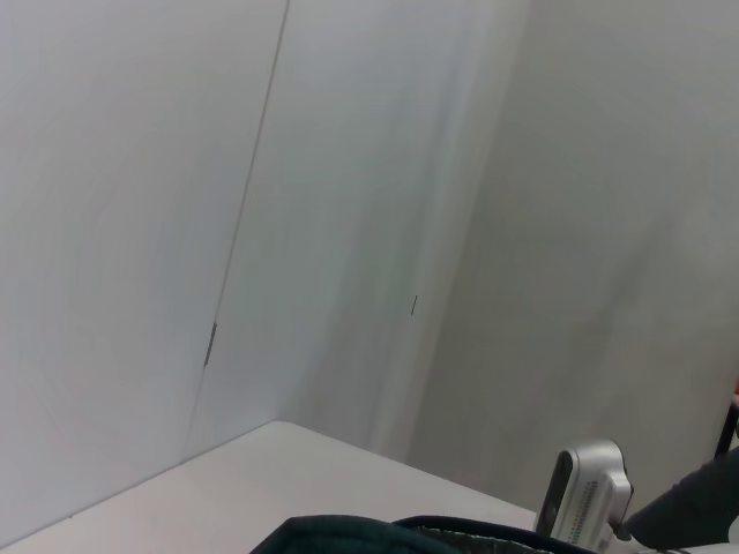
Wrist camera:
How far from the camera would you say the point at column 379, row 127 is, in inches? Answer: Roughly 35 in.
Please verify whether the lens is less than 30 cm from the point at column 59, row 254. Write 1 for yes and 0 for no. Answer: 0
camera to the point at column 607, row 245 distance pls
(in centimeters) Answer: The point at column 607, row 245 sits about 149 cm away.
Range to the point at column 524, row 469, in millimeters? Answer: Roughly 1553 mm from the viewpoint.
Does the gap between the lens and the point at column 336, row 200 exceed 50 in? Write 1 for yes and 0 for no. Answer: 0
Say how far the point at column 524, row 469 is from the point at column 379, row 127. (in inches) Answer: Roughly 38 in.
